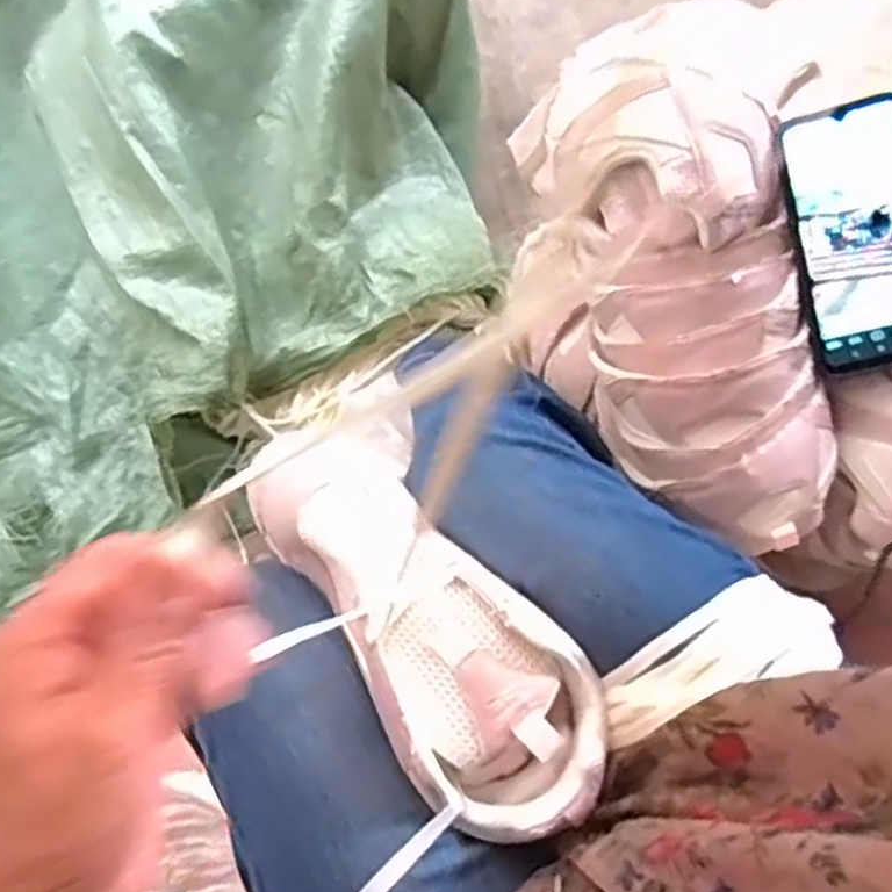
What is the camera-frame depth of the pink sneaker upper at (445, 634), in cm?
46.9
